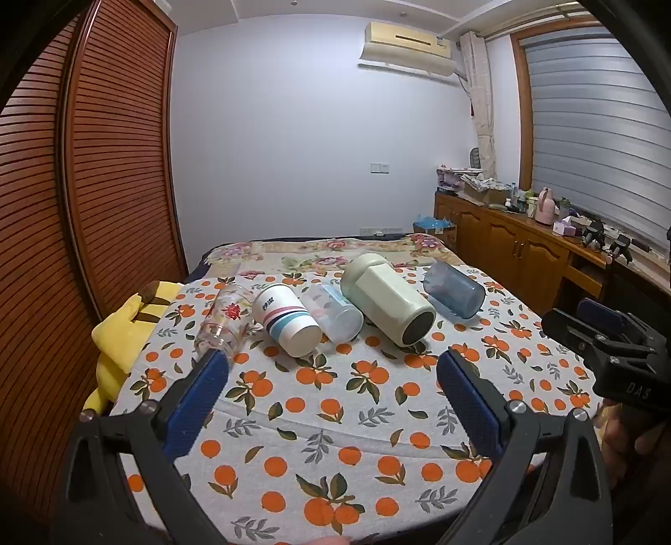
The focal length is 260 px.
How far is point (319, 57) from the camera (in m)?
1.627
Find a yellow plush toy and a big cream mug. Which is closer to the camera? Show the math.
Yellow plush toy: pixel (122, 336), depth ≈ 41.3 cm
Big cream mug: pixel (388, 300), depth ≈ 33.0 cm
Compare the depths: 33.0 < 41.3
Answer: big cream mug
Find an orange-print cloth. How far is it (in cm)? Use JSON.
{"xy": [336, 419], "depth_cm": 23.4}
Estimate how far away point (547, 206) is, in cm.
118.9
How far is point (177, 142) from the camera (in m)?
1.753
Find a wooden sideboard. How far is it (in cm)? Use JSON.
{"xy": [524, 243], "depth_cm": 128.7}
